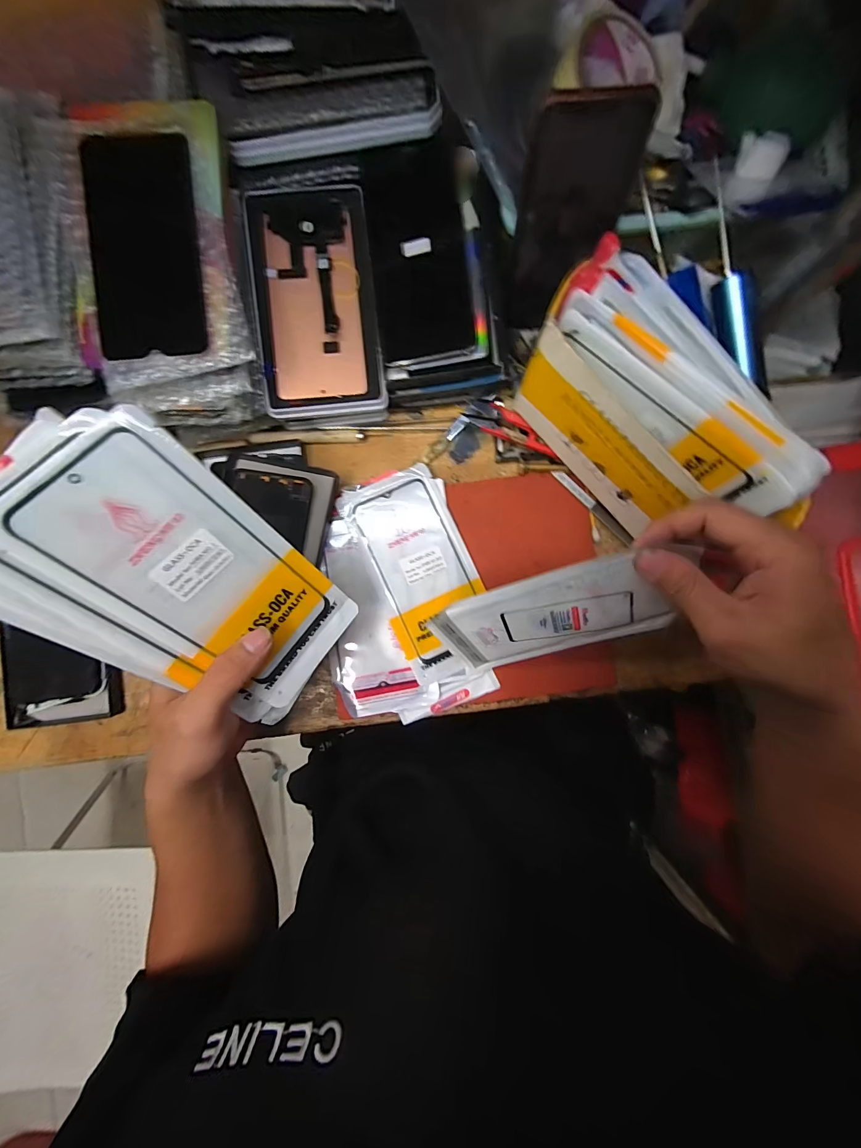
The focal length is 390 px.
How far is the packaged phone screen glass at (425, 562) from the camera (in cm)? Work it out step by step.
Opposite edges: (381, 479), (460, 674)
Actual size ≈ 19.3 cm
Apparent size = √((460 − 381)² + (674 − 479)²) = 210 px
Distance from the camera = focal length × actual size / apparent size = 390 × 19.3 / 210 = 35.8 cm
